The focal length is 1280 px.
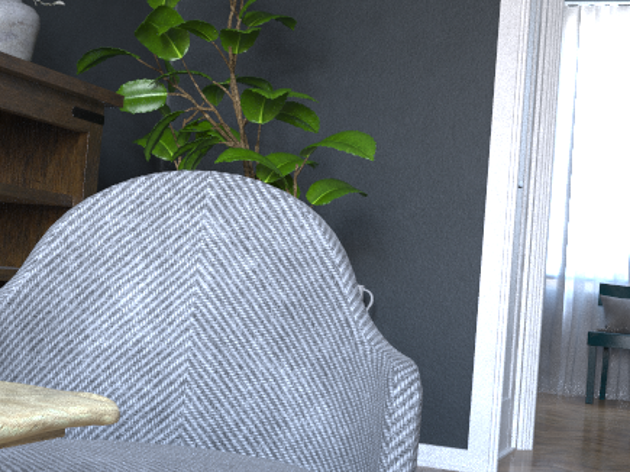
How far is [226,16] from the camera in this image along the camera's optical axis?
17.3 feet

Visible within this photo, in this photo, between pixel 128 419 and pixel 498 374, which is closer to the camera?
pixel 128 419

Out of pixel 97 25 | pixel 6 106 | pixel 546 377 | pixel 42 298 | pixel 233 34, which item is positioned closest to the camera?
pixel 42 298

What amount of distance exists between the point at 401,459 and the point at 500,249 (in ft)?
10.9

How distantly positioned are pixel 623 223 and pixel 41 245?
778 cm

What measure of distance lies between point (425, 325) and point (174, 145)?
1.24 m

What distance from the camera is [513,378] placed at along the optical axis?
5601 millimetres

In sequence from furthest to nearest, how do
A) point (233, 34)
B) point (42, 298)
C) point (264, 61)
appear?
point (264, 61)
point (233, 34)
point (42, 298)

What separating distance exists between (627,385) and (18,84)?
6.63 meters

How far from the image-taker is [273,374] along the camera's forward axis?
183cm

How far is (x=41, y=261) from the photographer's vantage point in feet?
5.88

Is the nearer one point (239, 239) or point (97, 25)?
point (239, 239)

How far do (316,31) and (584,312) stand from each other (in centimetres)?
473

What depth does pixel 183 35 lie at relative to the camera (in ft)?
13.2

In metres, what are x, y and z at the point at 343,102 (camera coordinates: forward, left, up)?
(5.09, -0.11, 0.53)

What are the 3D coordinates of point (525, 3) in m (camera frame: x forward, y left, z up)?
(4.88, -0.78, 0.87)

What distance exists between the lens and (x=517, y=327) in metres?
5.63

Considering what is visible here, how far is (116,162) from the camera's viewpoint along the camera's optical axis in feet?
16.2

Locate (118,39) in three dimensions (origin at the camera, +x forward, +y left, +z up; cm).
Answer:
(486, 75, 75)

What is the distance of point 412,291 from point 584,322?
15.0ft

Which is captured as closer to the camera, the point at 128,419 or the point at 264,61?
the point at 128,419

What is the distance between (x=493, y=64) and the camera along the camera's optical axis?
492 centimetres

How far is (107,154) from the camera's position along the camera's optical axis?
4.85 meters
